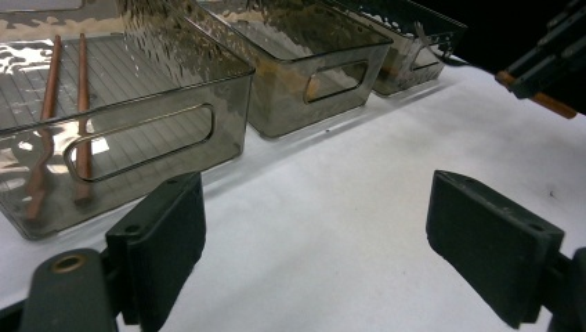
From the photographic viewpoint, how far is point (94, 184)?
0.169m

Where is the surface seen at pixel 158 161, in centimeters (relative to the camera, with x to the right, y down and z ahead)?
(-8.4, -0.3, 18.9)

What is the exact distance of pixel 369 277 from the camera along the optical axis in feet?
0.626

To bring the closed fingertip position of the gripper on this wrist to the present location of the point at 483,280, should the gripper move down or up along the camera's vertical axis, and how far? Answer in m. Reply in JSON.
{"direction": "down", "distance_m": 0.023}

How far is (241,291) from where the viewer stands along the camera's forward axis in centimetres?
17.0

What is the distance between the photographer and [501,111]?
0.416 m

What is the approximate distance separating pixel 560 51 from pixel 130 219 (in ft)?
1.236

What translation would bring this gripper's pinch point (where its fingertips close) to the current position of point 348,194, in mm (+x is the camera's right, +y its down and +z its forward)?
(36, 16, 129)

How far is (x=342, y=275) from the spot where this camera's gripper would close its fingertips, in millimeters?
101

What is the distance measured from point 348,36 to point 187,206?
31.4 cm

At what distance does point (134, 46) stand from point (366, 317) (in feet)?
1.193

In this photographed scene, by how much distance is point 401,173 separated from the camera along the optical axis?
0.274 meters

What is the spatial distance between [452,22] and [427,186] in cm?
27.0

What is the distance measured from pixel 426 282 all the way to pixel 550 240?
0.151 meters

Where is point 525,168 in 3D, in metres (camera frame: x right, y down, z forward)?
(0.254, 0.003, 0.321)

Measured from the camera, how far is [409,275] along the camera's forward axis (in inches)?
7.74

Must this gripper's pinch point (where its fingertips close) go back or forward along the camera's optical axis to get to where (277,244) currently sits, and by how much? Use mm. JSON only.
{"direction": "forward", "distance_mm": 84}

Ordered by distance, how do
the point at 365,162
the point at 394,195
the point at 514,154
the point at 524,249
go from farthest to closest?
1. the point at 514,154
2. the point at 365,162
3. the point at 394,195
4. the point at 524,249

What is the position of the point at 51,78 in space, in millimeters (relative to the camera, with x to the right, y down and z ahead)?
(-218, -79, 269)

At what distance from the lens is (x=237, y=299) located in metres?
0.166

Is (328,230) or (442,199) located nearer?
(442,199)

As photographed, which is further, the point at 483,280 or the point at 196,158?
the point at 196,158

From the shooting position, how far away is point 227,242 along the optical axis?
19.0cm

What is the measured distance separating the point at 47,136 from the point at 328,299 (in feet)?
0.546

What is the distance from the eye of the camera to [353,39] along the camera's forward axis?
0.335 m

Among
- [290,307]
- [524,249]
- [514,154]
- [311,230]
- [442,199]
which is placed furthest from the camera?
[514,154]

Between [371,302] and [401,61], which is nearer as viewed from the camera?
[371,302]
